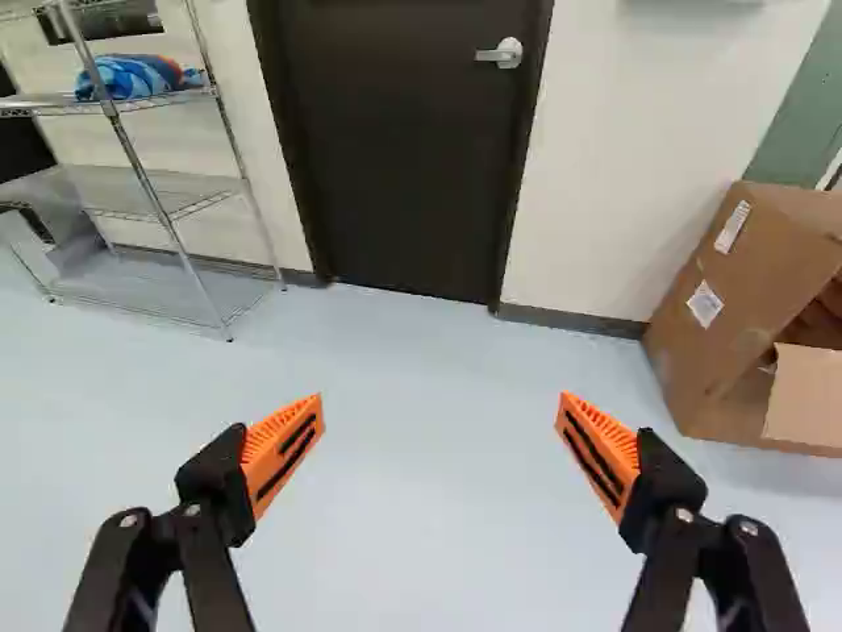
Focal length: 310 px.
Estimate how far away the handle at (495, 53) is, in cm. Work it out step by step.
Real size ~ 14.3 cm
Endpoints: (475, 53), (522, 53)
Size in pixels = 522 - 475 = 47 px
Distance = focal length * real size / size in pixels = 310 * 14.3 / 47 = 94.3 cm
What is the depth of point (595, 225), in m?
1.14
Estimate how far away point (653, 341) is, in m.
1.26
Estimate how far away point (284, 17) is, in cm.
103.1
